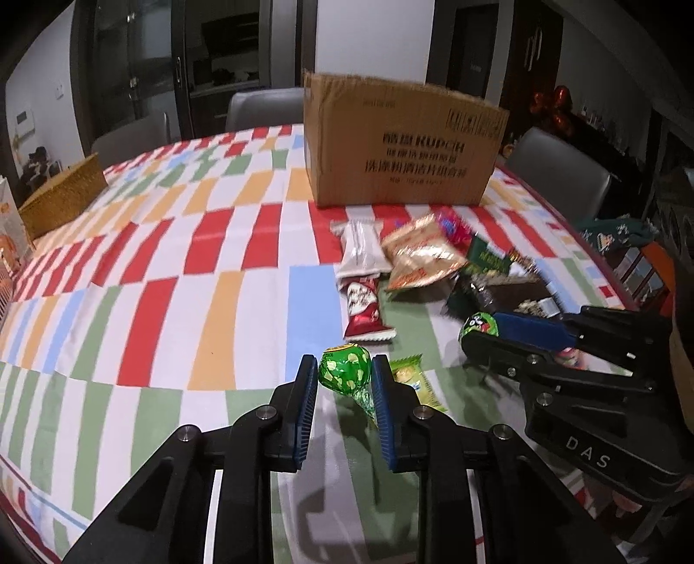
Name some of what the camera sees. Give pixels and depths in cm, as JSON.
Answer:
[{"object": "small green candy packet", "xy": [412, 377], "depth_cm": 15.1}, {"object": "green lollipop", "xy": [345, 375], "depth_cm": 11.1}, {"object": "striped tablecloth", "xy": [173, 269], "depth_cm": 22.1}]

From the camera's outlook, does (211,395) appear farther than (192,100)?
No

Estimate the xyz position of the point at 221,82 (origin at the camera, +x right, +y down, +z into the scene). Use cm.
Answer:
(-153.2, -267.4, 228.3)

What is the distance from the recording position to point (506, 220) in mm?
320

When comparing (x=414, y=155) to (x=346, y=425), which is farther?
(x=414, y=155)

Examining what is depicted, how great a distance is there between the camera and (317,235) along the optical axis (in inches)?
10.28

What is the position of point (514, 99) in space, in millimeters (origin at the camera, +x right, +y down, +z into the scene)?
(1587, -1822, 1590)

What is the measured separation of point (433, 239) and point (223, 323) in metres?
0.174

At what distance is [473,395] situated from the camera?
15.7cm

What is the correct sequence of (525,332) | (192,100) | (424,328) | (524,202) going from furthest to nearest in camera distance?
(192,100)
(524,202)
(424,328)
(525,332)

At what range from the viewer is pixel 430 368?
6.72 inches

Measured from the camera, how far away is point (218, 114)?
244.7 centimetres

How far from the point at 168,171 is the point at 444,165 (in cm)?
49.3

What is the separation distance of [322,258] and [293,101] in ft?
2.244

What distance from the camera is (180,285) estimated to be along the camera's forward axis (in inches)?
8.18

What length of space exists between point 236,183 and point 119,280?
0.215 metres

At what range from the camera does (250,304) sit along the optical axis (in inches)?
7.84

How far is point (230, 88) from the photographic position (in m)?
2.219
